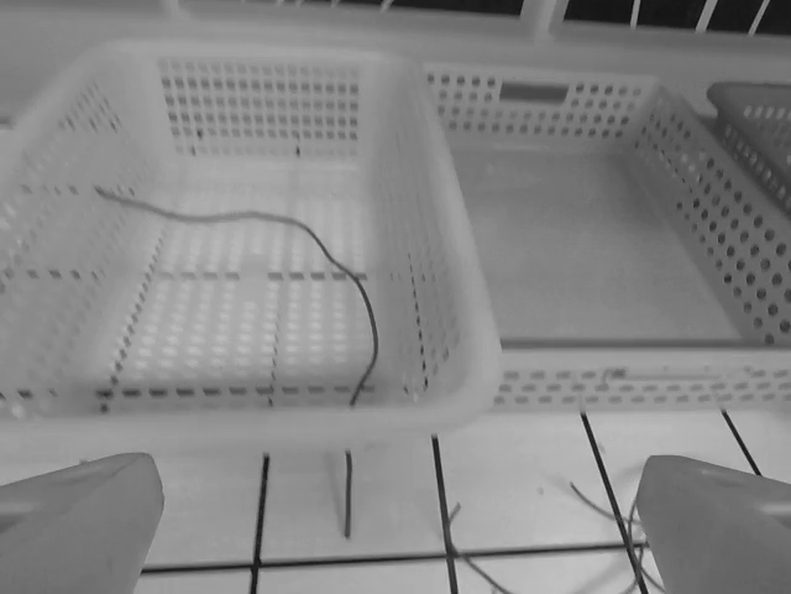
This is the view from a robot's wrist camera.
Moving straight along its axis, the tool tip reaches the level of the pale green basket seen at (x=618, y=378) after 15.3 cm.
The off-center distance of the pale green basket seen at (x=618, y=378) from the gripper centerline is 12.2 cm right.
